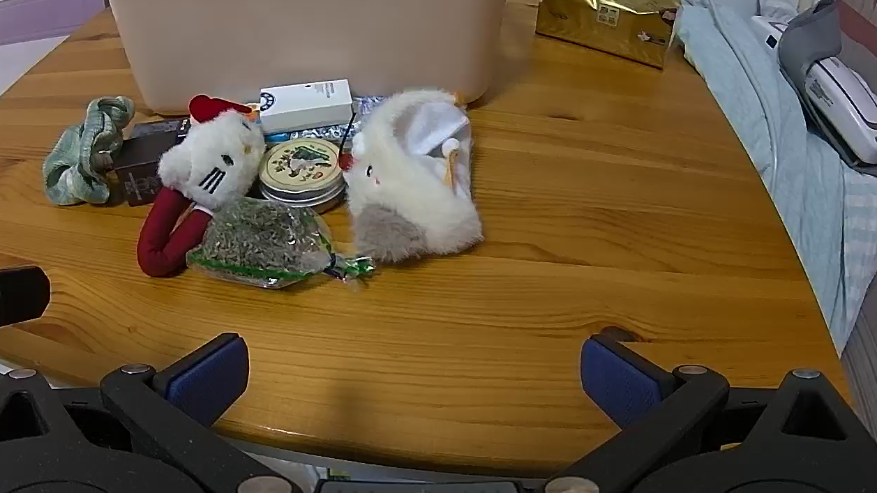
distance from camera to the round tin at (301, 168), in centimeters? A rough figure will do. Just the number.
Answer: 30
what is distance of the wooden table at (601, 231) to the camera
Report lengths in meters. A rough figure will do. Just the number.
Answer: 0.29
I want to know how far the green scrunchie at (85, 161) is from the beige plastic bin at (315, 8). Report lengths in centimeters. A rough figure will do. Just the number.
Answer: 17
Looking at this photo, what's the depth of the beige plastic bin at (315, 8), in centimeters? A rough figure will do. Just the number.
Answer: 30
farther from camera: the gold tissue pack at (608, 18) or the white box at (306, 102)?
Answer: gold tissue pack
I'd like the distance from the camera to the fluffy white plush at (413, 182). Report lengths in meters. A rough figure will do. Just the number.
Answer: 0.26
